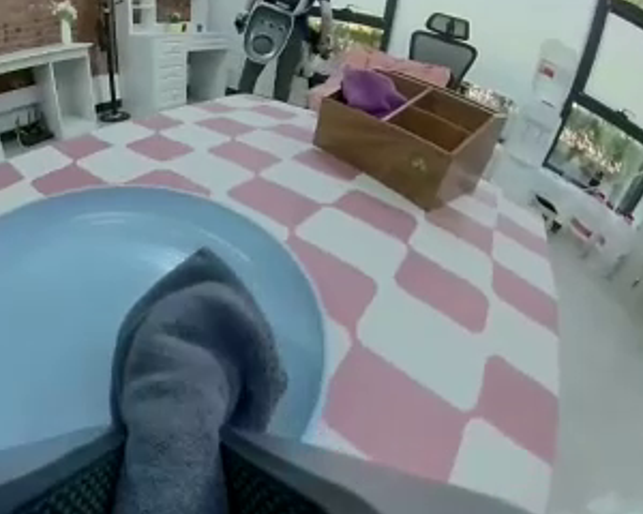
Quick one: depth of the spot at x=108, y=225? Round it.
21 cm.
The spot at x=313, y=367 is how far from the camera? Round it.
16 cm.
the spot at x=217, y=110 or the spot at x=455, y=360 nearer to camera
The spot at x=455, y=360.
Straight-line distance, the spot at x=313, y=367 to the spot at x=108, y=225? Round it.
19 cm.
